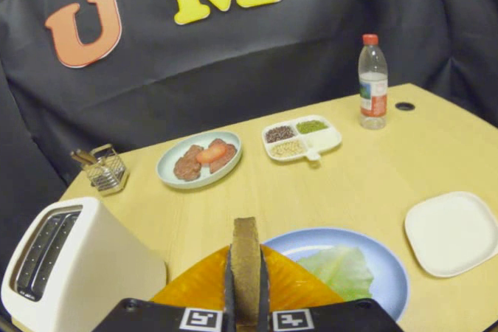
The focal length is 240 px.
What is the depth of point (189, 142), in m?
0.605
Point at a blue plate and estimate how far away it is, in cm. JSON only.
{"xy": [296, 243], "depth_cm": 27.3}
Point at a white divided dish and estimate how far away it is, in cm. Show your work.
Location: (316, 142)
Edge pixels: (265, 148), (339, 132)
Apparent size = sqrt((339 - 265)^2 + (148 - 132)^2) = 76 px
Physical size: about 16.8 cm
Depth = focal length * physical size / apparent size = 240 * 16.8 / 76 = 53.1 cm
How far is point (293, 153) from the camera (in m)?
0.468
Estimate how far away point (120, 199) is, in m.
0.458
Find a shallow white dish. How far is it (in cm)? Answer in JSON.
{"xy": [204, 139], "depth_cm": 61.0}
